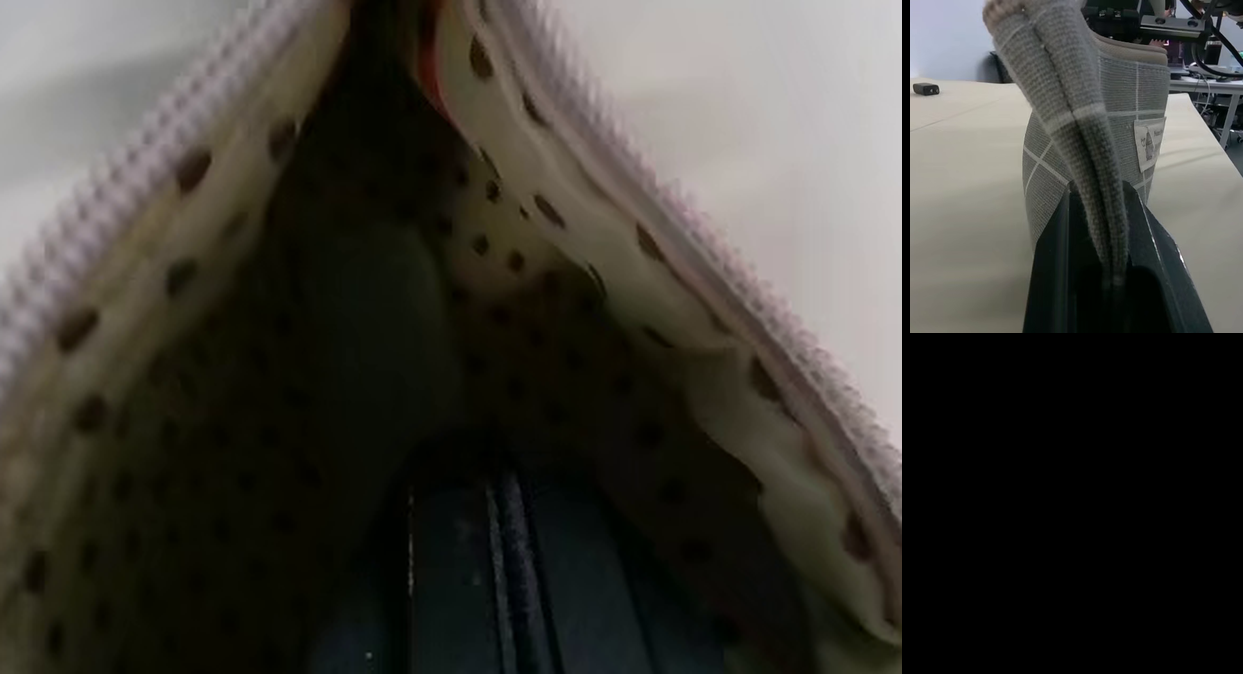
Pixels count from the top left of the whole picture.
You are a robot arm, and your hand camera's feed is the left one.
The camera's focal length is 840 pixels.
Under 10 centimeters from the camera, the surface at [771, 493]? Return a boolean. Answer: true
Where along the depth axis is the surface at [274, 9], counting from the camera (cm)? Answer: roughly 6 centimeters
What's the distance from my viewpoint to the surface at [255, 49] (cm)? Answer: roughly 6 centimeters
How far does the surface at [818, 607] lie from the point of view of this shot (cm)? Answer: roughly 7 centimeters
From this vantage point, how far off is the surface at [686, 350] (cm)? Answer: roughly 7 centimeters
distance camera the surface at [715, 344]
In cm, please. Answer: roughly 7 centimeters
